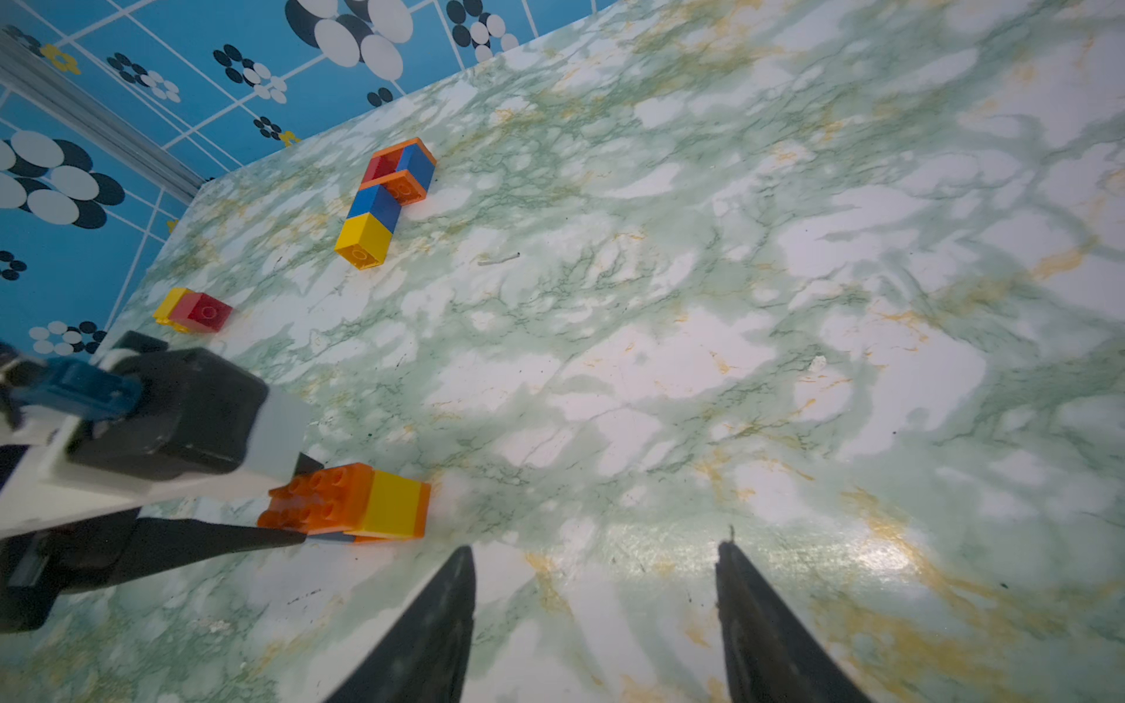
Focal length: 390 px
### in the photo, does the yellow brick at [365, 238] have to go down or up to get to the orange block at [322, 501]?
Down.

### I need to know whether the orange block at [322, 501] is too wide for fingers that open to 14 mm. Is it? True or false?
True.

### Which way does the orange block at [322, 501] need to move, left or right, to be horizontally centred in the photo?
Right.

### To sit in the horizontal centre of the image, should the yellow brick at [365, 238] move right or left?
Right.

### The orange block at [322, 501] is fixed. To meet it, should the yellow brick at [365, 238] go farther from the camera or closer to the camera? Reply with one of those two words.
Closer.

